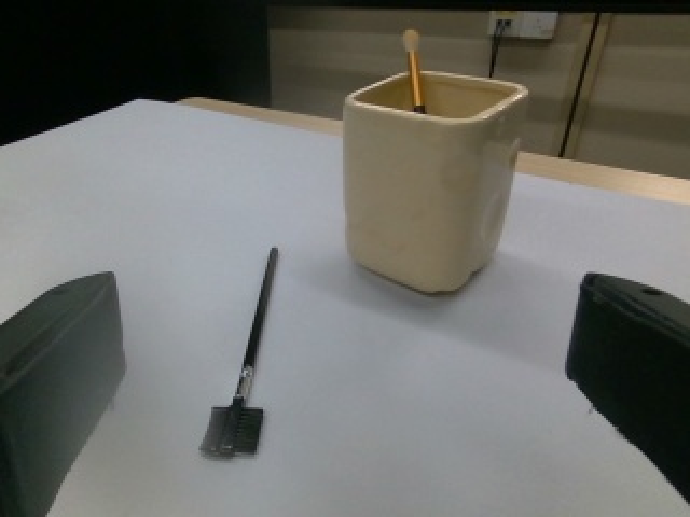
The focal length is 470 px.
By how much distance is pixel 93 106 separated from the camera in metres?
0.95

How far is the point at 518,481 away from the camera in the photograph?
195mm

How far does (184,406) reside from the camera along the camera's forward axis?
0.22 metres

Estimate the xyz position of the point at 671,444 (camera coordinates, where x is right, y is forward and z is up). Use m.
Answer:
(0.048, 0.073, -0.027)

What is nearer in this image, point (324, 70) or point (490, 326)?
point (490, 326)

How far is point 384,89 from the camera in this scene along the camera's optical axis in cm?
28.9

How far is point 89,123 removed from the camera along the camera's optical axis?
587 mm

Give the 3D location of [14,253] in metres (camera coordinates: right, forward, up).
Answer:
(-0.254, 0.335, 0.004)

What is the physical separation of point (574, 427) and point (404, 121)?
0.16 m

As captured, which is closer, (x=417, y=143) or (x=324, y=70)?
(x=417, y=143)

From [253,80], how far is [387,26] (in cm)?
46.7

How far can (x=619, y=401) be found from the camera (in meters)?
0.08

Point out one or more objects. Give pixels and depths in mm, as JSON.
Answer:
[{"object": "gold-handled brush", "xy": [415, 72], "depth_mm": 296}, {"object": "cream square cup", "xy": [432, 192], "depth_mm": 246}]

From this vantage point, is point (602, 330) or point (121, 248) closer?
point (602, 330)

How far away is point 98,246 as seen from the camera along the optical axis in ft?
1.12

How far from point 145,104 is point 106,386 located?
2.198 ft

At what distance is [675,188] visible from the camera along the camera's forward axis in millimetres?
450

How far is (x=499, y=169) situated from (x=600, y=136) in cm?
132.8
